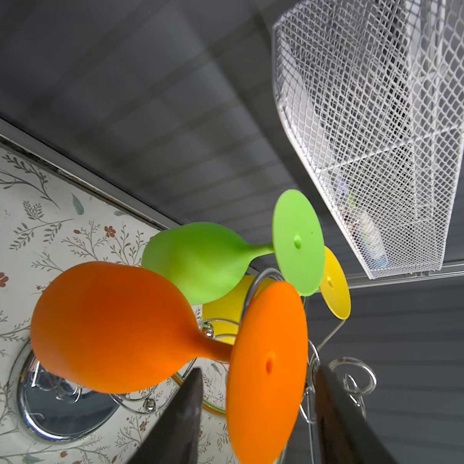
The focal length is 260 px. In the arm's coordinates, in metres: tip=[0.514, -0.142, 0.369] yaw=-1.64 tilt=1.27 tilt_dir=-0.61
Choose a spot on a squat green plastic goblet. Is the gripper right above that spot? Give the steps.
Squat green plastic goblet: pixel (200, 255)
Spot straight below the gripper: (237, 383)
Gap right in the image ≈ 0.067 m (measured in the arm's xy plane; from this camera angle, the point appears left of the landing spot)
Gap up in the image ≈ 0.094 m
Image right, in the arm's axes = (cos(yaw), sin(yaw)) = (cos(-1.64), sin(-1.64)) = (-0.069, -0.998)
Image up, in the arm's axes = (-sin(yaw), cos(yaw)) = (0.998, -0.069)
Move = gap right × image right + gap up × image up = 0.067 × (-0.069, -0.998) + 0.094 × (0.998, -0.069) = (0.089, -0.073) m
Goal = tip + move = (0.514, -0.142) + (0.089, -0.073) = (0.603, -0.215) m
Length of the move = √(0.089² + (-0.073)²) = 0.115 m
Lined up (within 0.02 m)? 0.115 ≥ 0.02, so no
